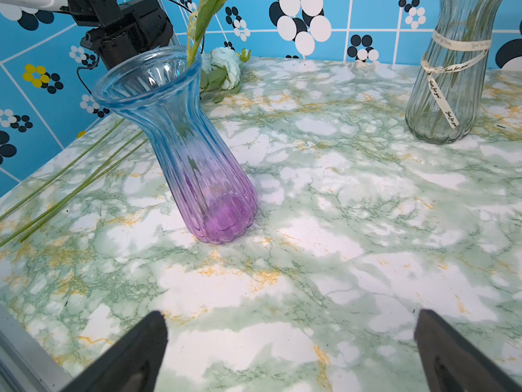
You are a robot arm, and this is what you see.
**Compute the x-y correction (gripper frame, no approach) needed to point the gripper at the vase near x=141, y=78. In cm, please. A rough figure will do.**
15 centimetres left, 5 centimetres up

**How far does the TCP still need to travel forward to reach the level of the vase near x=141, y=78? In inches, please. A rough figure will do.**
roughly 9 inches

